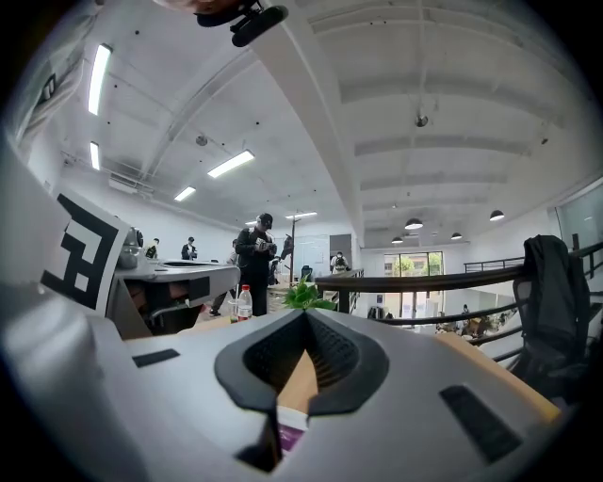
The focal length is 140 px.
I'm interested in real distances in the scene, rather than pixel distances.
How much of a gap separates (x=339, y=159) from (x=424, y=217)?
5717 mm

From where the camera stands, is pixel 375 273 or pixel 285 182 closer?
pixel 285 182

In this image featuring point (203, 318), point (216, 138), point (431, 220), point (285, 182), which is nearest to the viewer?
point (203, 318)

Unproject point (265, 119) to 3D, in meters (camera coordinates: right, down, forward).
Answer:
(-0.674, -2.075, 1.967)

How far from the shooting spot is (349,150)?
259.6 centimetres

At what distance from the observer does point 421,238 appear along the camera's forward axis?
4.962 meters

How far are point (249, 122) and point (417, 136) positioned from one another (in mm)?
3162

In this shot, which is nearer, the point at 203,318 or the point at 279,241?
the point at 203,318

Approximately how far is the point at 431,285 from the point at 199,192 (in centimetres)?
610.3

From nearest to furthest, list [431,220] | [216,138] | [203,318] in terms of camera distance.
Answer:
[203,318]
[216,138]
[431,220]

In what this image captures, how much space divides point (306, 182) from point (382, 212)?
3.032 metres

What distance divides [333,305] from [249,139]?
3.172 meters

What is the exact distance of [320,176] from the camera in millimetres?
3676

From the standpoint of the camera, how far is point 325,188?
14.042 ft

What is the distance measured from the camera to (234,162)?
201.2cm

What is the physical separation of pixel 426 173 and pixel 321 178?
2860mm

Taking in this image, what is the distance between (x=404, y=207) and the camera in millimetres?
4296

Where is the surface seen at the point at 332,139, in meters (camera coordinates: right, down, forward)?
(0.230, -0.837, 1.037)

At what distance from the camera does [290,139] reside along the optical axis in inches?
96.99

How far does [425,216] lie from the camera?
4716 mm

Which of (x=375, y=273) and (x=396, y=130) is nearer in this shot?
(x=396, y=130)

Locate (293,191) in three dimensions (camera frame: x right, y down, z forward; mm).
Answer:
(-361, -1581, 4502)

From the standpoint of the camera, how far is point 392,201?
4.360 m
